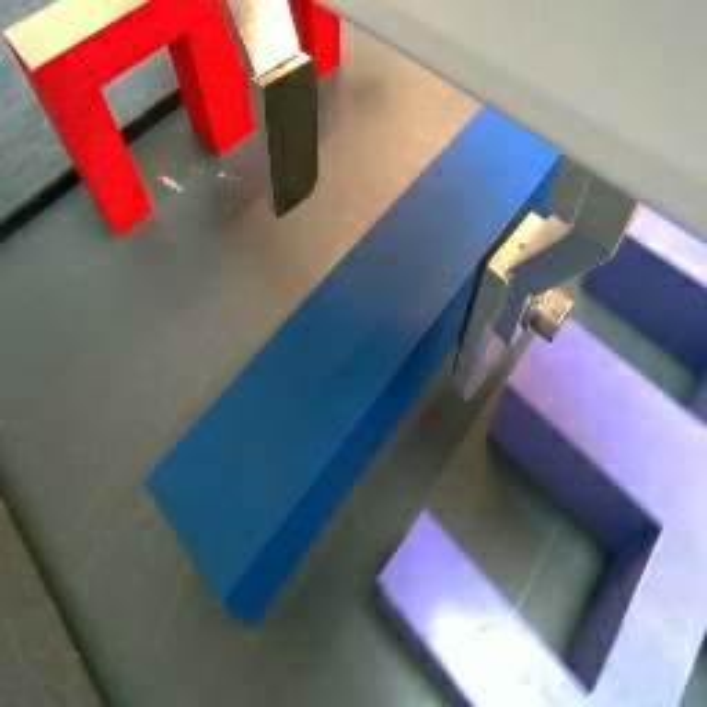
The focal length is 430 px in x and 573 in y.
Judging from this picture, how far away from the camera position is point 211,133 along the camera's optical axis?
23.2cm

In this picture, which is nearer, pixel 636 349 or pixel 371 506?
pixel 371 506

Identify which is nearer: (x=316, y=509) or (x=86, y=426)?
(x=316, y=509)

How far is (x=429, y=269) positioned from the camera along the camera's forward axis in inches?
6.02

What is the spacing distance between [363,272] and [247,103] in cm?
13.1

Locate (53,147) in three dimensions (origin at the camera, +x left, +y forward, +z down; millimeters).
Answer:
(153, 225, -82)

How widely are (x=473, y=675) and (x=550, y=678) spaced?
0.019m

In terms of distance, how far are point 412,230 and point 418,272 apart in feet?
0.050

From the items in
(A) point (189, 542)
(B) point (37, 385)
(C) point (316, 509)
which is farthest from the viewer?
(B) point (37, 385)

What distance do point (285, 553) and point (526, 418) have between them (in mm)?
85

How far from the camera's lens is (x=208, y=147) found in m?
0.243

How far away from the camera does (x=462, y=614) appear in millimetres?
114

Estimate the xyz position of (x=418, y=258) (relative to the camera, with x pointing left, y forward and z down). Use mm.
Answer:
(-26, 155, -26)

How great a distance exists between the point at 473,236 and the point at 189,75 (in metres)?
0.157

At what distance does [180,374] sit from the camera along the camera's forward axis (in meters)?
0.183

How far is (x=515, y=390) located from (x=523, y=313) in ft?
0.095

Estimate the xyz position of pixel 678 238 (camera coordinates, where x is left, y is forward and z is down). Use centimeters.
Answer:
(-12.6, 16.2, -3.4)

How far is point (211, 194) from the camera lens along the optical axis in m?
0.227

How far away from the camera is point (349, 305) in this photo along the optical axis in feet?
0.485

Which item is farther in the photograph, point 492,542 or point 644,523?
point 492,542

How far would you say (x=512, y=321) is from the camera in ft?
0.394

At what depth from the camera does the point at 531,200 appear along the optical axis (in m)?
0.172

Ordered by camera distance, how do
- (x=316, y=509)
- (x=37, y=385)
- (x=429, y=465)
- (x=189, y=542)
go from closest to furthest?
(x=189, y=542) < (x=316, y=509) < (x=429, y=465) < (x=37, y=385)
